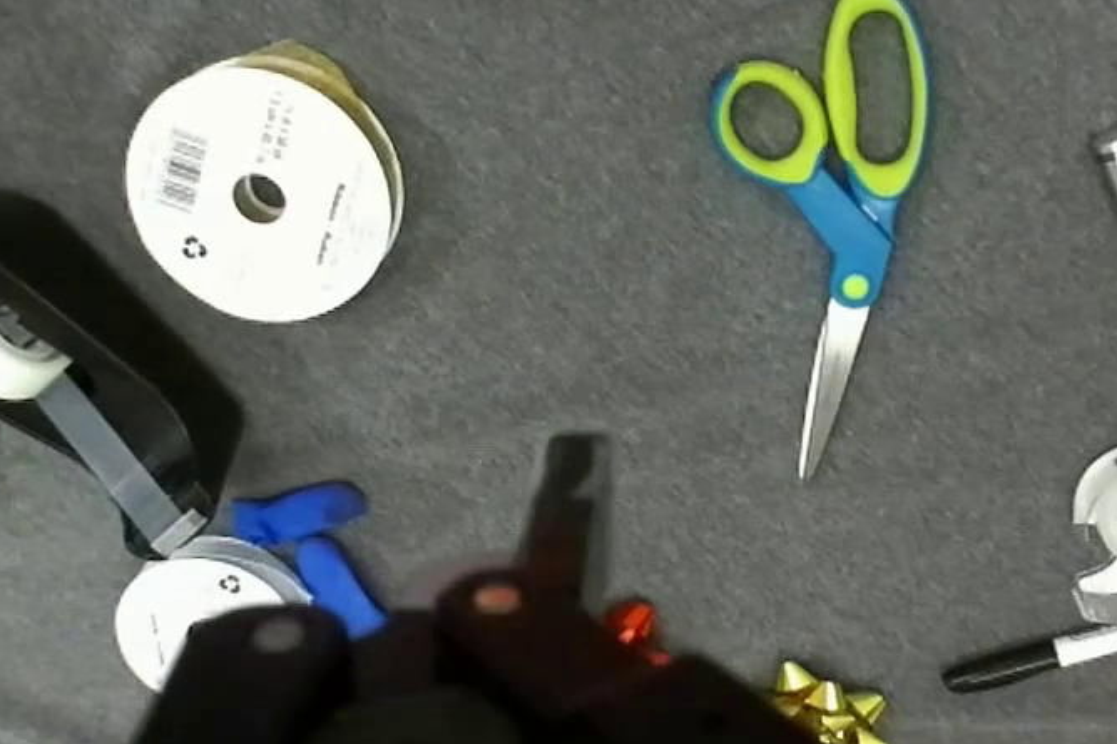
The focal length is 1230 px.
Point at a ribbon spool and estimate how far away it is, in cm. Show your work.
Position in the image: (265, 169)
Opposite edges: (205, 69), (327, 312)
Span in the image = sqrt((327 - 205)^2 + (312 - 69)^2) = 272 px
Physical span ≈ 10.0 cm
Distance from the camera = focal length * physical span / span in the image = 1230 * 10.0 / 272 = 45.2 cm
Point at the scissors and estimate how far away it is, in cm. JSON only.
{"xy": [851, 211], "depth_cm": 47.8}
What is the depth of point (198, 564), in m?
0.540
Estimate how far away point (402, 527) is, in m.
0.552
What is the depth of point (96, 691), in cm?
58.6
